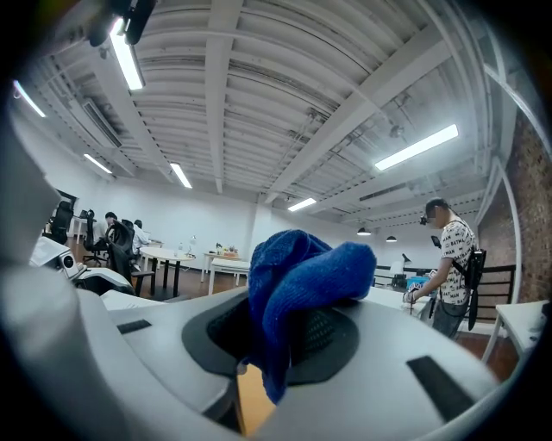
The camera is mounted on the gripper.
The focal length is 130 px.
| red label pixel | No red label in this image |
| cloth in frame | Yes |
